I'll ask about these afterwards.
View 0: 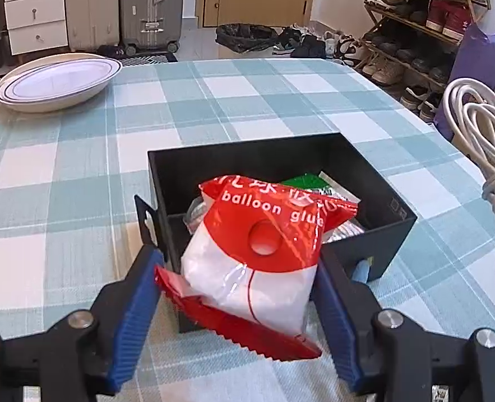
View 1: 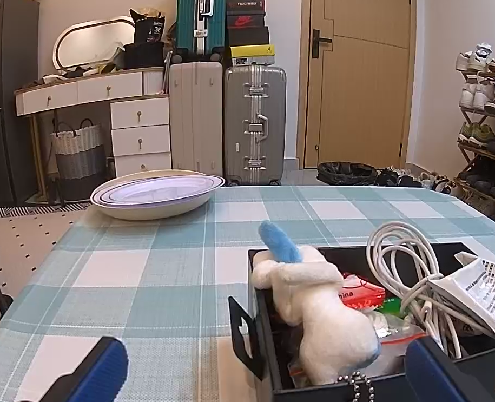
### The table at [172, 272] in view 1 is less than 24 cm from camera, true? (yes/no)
No

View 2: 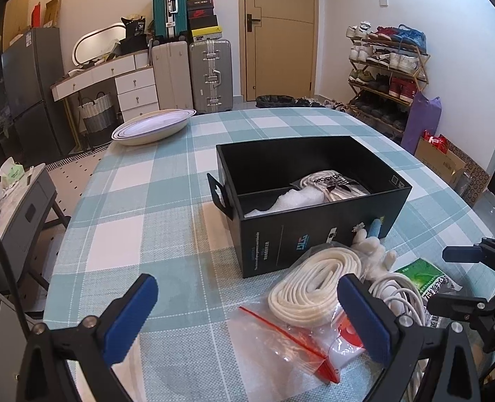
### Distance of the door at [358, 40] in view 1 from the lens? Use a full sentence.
As far as I can tell, the door at [358, 40] in view 1 is 218.8 cm from the camera.

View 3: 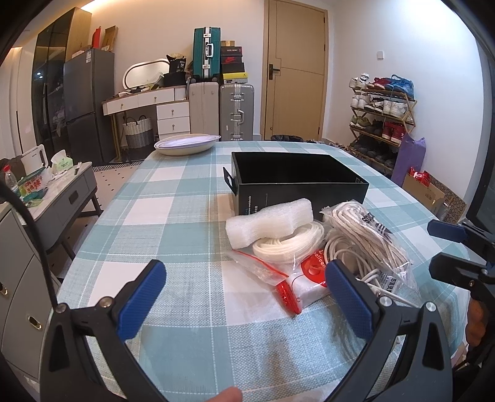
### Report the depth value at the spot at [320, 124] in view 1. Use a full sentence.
The depth of the spot at [320, 124] in view 1 is 239.9 cm.

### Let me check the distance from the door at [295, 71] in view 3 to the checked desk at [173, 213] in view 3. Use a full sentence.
distance from the door at [295, 71] in view 3 to the checked desk at [173, 213] in view 3 is roughly 256.8 cm

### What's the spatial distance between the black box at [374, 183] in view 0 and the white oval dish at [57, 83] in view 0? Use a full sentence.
Going straight from the black box at [374, 183] in view 0 to the white oval dish at [57, 83] in view 0 covers 47.4 cm.

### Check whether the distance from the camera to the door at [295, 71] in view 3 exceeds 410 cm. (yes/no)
No

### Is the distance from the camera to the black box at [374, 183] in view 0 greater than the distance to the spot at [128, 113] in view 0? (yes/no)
No

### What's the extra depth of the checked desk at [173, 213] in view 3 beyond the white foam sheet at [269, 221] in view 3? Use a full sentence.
Measured from the camera, the checked desk at [173, 213] in view 3 sits behind the white foam sheet at [269, 221] in view 3 by 8.9 cm.

